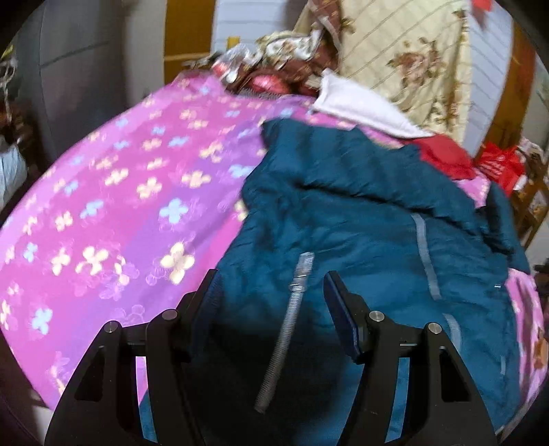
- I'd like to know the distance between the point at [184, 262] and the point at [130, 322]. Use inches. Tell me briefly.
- Looks like 3.3 in.
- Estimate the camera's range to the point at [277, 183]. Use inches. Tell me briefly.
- It's 9.6 in away.
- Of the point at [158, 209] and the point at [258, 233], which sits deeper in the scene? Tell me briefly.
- That would be the point at [158, 209].
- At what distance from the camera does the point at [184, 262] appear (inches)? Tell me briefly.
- 7.8 in or so.
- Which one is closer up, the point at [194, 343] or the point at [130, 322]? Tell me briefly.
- The closer one is the point at [194, 343].
